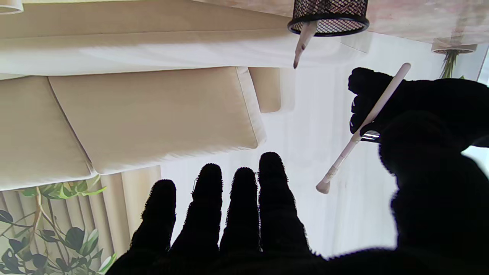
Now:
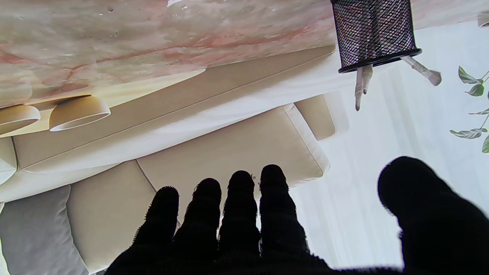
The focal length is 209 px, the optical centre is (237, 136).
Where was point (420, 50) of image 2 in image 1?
[363, 23]
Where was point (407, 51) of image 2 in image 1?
[354, 16]
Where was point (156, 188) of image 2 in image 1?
[68, 117]
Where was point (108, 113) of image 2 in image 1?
[20, 9]
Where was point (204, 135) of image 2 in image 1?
[141, 73]
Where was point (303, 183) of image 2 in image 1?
[236, 150]
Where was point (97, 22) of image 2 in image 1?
out of view
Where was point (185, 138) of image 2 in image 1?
[116, 69]
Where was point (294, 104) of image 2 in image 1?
[248, 68]
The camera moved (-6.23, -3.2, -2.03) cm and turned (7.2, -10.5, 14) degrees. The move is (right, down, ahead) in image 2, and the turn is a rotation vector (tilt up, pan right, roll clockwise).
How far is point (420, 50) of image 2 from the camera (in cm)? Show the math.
Same point in image 1: (363, 23)
Lens distortion: small
With the camera's turn undone = (363, 23) rotated by (-7.2, 10.5, -14) degrees = (379, 11)
Disparity in x = 379 - 420 = -41 px
Pixels from centre = 379 - 237 = 142 px
Depth = (focal length * move right - pixels from centre * move ahead) / disparity = (209 * (-6.23) - 142 * (-2.03)) / (-41) = (-1302.07 - (-288.26)) / (-41) = -1013.81 / (-41) = 24.7 cm
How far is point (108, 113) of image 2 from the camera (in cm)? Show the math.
Same point in image 1: (20, 9)
Lens distortion: too large to triangulate
Estimated depth ≈ 48.1 cm
